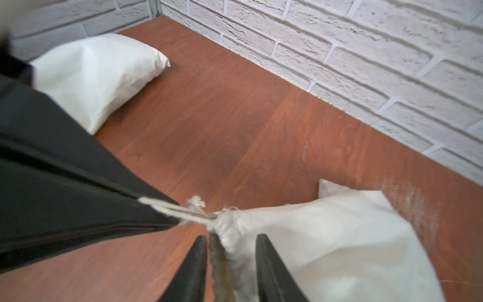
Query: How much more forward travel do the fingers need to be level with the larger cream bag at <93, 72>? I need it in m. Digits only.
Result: 0.285
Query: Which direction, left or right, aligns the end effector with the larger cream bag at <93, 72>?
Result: left
